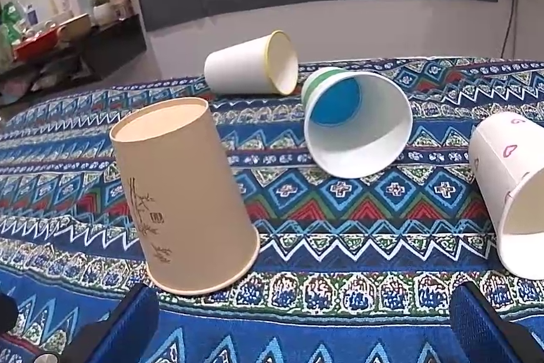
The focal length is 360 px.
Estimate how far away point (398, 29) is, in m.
1.019
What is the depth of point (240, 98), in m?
0.407
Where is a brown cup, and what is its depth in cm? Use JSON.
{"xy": [185, 198], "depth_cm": 16.0}
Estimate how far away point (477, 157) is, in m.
0.200
